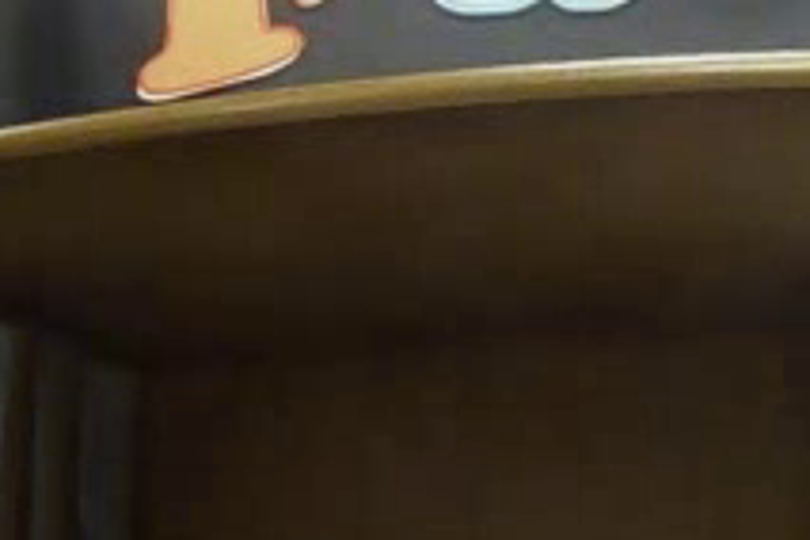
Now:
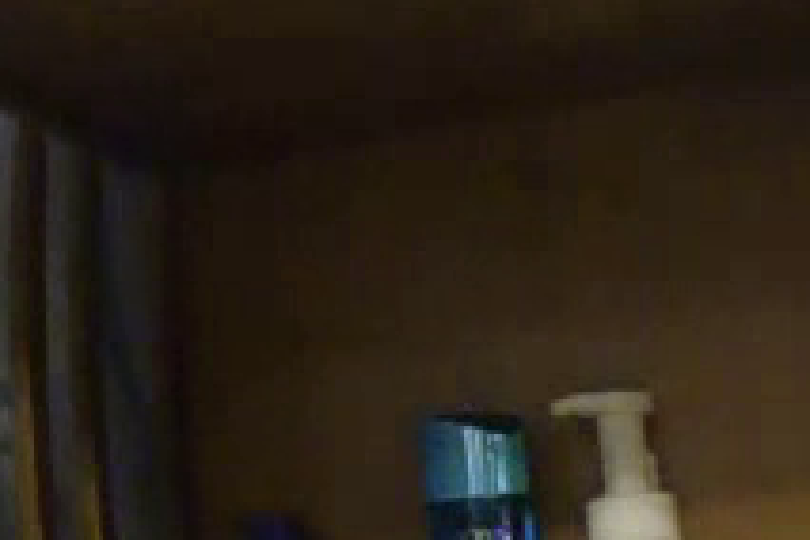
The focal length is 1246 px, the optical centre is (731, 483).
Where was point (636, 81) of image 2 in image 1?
[578, 335]
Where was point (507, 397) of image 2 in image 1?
out of view
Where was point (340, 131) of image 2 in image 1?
[305, 351]
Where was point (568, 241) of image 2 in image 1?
[503, 476]
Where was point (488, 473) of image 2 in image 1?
out of view
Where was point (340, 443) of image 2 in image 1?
out of view
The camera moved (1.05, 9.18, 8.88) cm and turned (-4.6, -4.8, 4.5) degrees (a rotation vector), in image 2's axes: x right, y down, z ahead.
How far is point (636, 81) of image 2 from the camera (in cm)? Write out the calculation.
Same point in image 1: (578, 335)
Lens distortion: too large to triangulate
Depth by eye ≈ 62.5 cm
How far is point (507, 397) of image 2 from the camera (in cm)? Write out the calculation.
Same point in image 1: out of view, so can't triangulate
Depth by eye ≈ 63.8 cm
